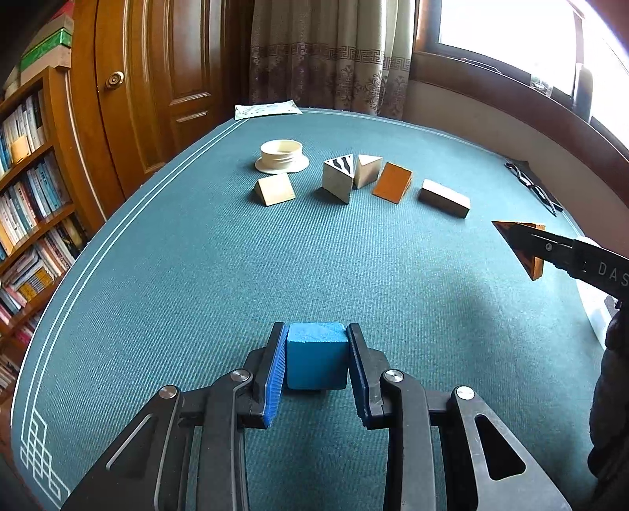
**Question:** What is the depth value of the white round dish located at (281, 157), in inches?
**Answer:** around 9.7in

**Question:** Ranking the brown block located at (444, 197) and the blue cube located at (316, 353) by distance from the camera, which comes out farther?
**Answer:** the brown block

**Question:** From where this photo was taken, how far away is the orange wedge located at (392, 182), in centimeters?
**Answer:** around 23.0cm

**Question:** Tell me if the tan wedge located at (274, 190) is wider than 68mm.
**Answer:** nope

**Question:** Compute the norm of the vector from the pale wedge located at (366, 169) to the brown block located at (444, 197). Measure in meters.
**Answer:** around 0.090m

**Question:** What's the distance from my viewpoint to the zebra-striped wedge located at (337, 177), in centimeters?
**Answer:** around 21.4cm

